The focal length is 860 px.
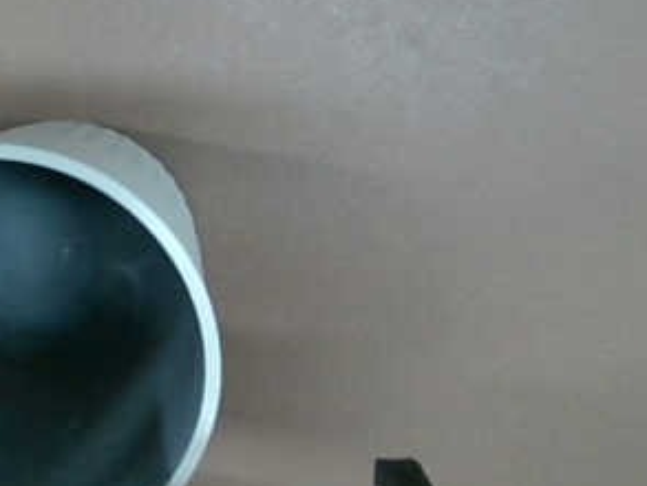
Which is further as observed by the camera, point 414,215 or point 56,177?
point 414,215

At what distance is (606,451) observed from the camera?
27.8 cm

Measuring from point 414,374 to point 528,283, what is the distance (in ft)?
0.139

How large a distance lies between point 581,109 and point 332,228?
0.078 meters

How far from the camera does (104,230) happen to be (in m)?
0.237

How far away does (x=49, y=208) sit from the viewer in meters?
0.233

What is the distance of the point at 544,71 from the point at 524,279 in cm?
6.0

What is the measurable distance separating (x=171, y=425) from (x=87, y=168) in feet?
0.182

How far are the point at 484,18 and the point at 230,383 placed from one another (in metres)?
0.127

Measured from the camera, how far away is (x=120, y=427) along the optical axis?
0.679 ft

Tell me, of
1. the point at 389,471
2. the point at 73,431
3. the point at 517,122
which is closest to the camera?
the point at 389,471

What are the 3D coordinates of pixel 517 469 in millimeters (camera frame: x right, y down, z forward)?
(57, 67, 276)

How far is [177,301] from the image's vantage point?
23.5 cm

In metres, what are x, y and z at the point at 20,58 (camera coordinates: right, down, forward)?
(-0.084, -0.052, 0.227)

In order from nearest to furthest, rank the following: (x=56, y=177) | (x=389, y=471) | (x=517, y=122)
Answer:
(x=389, y=471) < (x=56, y=177) < (x=517, y=122)

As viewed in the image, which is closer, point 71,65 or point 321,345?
point 71,65

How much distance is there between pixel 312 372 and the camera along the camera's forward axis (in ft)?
0.853

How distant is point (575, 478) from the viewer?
0.279m

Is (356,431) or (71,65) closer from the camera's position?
(71,65)

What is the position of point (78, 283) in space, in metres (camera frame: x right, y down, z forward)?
(-0.070, 0.012, 0.239)

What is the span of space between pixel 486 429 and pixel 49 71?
0.166m

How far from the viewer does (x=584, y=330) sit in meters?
0.269

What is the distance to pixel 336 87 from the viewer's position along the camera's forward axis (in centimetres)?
24.2
